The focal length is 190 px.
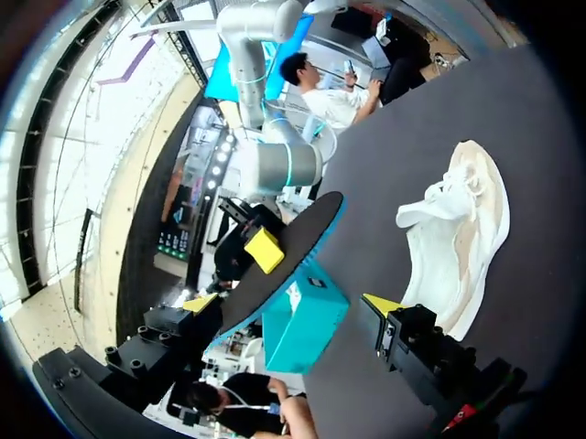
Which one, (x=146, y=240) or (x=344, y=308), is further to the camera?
(x=146, y=240)

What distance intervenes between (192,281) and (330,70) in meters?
7.33

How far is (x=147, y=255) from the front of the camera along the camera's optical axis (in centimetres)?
530.7

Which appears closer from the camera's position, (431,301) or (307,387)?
(431,301)

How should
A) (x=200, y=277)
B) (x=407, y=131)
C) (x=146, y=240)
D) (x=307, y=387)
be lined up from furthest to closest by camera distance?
(x=200, y=277) > (x=146, y=240) > (x=307, y=387) > (x=407, y=131)

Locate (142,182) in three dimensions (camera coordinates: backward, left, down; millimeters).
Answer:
(-4416, 4396, -1235)

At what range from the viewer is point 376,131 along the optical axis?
0.57 meters

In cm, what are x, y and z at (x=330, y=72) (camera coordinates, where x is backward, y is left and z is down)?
(-143.2, -39.2, -147.5)

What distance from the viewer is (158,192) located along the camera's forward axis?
520.5cm

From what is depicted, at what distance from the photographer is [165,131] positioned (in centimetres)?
442.6

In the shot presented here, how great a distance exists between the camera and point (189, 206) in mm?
5814

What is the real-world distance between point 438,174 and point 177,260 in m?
7.26

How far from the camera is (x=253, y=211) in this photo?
0.777ft

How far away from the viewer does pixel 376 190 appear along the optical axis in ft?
1.65

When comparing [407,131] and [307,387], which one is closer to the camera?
[407,131]

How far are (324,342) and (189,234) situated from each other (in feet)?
21.53

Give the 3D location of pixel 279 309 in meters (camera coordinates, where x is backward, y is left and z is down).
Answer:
(-0.823, 0.050, 0.390)

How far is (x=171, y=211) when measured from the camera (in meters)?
5.66

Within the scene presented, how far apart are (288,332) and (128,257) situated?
655.4 centimetres

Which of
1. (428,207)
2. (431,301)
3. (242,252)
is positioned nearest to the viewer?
(428,207)

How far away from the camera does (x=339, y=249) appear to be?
24.53 inches

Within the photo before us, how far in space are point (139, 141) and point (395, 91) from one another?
6.02 m
